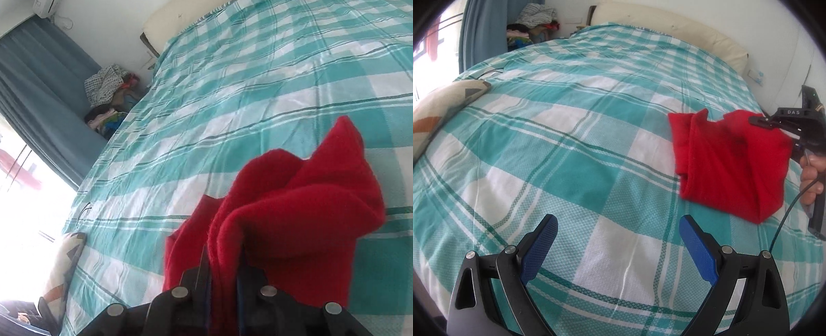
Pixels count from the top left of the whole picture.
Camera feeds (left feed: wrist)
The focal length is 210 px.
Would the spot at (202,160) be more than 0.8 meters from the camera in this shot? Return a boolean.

False

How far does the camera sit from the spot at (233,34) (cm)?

The spot at (233,34) sits about 94.8 centimeters away.

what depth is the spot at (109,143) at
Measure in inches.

Approximately 46.3 inches.

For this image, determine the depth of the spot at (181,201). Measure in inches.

It's 13.6 inches away.

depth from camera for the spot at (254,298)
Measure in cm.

That's 6.2 centimeters.

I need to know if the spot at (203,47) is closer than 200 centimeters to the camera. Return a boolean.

True

